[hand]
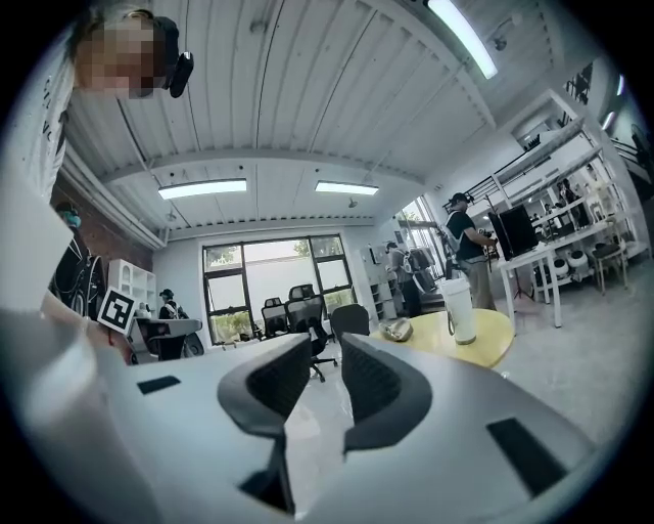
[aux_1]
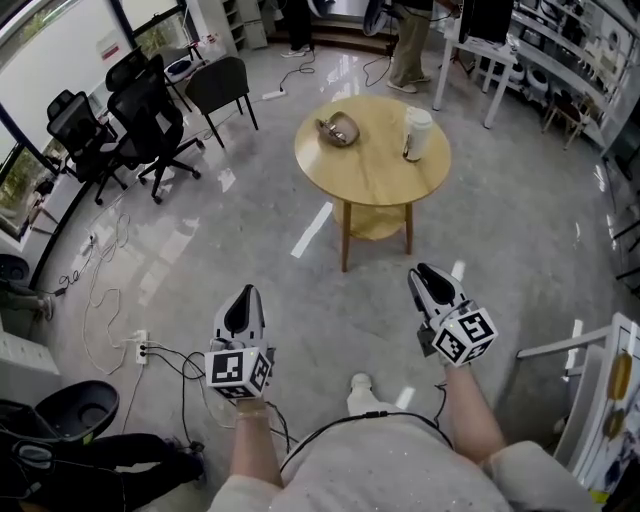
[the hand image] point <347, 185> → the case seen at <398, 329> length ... 221 centimetres
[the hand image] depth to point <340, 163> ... 205 centimetres
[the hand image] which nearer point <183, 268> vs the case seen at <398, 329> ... the case seen at <398, 329>
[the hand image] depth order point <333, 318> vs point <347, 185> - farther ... point <347, 185>
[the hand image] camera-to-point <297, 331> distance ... 167 centimetres
